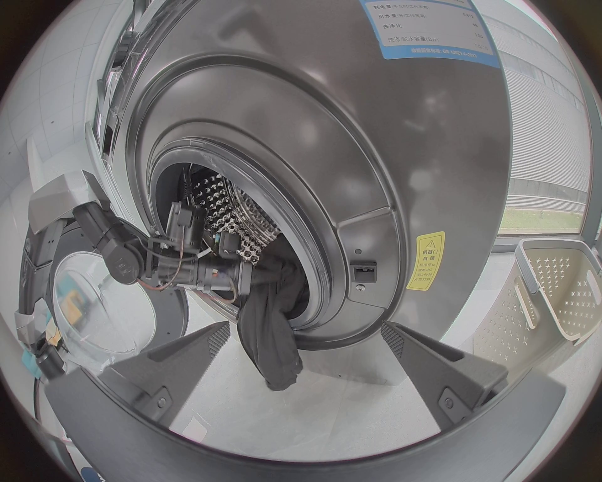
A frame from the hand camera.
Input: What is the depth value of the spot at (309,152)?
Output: around 9.4 centimeters
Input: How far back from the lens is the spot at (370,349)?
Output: around 21.0 centimeters
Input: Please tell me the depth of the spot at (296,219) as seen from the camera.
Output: around 12.8 centimeters
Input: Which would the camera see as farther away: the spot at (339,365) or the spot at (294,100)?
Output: the spot at (339,365)
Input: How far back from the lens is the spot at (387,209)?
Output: around 9.4 centimeters
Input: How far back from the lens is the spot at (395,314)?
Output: around 14.5 centimeters
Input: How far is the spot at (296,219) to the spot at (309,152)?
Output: around 5.2 centimeters
